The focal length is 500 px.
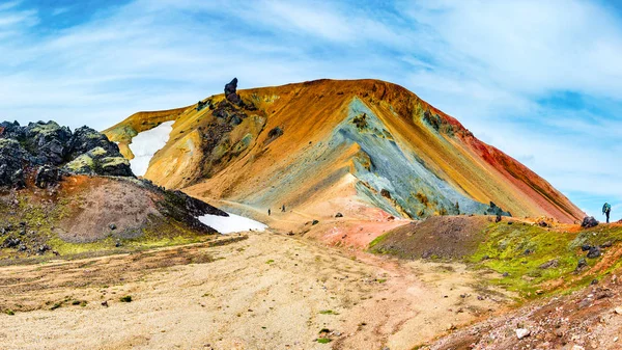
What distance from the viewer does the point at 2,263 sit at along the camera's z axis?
40.8 m

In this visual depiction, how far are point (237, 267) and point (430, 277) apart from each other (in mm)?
14873

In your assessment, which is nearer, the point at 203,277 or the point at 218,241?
the point at 203,277

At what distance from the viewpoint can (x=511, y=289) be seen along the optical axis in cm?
2750

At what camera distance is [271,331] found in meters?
23.1

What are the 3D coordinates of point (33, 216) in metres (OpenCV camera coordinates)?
(-28.10, 4.20, 50.22)

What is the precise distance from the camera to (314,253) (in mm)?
46719

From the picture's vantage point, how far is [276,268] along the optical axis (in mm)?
38562

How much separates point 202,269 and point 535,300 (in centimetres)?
2369

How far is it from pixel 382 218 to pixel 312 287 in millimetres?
34773

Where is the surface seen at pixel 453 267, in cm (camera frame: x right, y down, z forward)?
(1047, 678, 3641)

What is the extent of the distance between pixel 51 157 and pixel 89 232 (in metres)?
25.4

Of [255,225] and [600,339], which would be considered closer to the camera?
[600,339]

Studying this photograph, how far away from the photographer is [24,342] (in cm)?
2048

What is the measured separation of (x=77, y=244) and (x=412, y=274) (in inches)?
1270

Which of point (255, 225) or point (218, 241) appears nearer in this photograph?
point (218, 241)

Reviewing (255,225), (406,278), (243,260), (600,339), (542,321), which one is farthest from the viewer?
(255,225)

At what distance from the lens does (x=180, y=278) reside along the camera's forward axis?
1357 inches

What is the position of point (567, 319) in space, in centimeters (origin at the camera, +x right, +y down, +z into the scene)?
(811, 456, 1567)

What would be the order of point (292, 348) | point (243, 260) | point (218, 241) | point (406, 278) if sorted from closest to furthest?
point (292, 348) → point (406, 278) → point (243, 260) → point (218, 241)

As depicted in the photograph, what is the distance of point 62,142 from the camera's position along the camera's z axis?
73250 mm

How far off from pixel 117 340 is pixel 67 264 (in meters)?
22.4

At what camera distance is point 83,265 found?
39469 mm
